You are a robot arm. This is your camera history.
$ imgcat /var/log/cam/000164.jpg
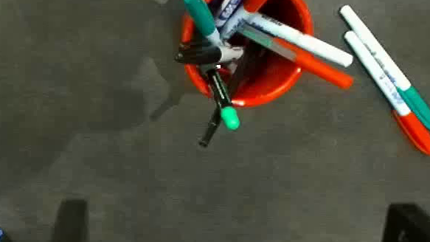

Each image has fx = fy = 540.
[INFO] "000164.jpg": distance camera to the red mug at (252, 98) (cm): 40
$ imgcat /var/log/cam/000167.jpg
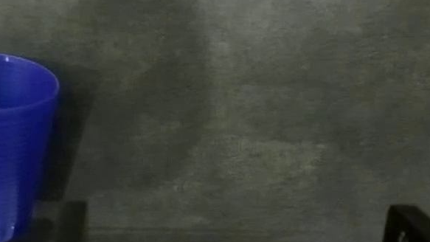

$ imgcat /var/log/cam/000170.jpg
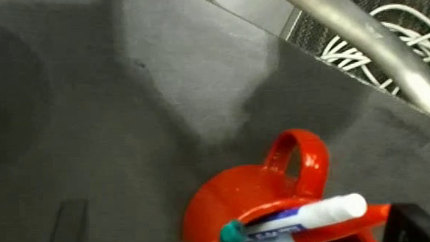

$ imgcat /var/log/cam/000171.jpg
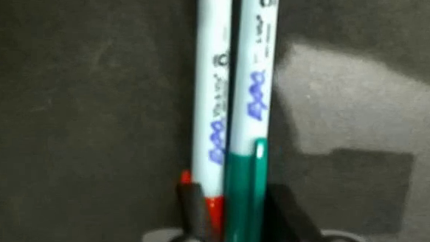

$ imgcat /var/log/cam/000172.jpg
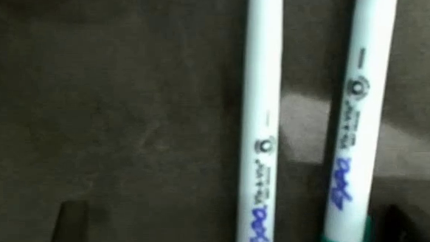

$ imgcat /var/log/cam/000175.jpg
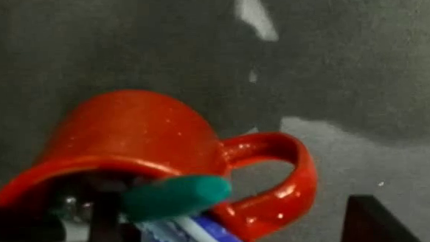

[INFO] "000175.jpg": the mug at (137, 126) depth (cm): 18
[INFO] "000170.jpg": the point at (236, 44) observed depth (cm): 31
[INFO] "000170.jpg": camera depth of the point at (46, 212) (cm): 31
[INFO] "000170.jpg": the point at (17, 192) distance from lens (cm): 30
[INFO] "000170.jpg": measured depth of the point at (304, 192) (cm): 26
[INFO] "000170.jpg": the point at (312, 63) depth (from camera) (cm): 33
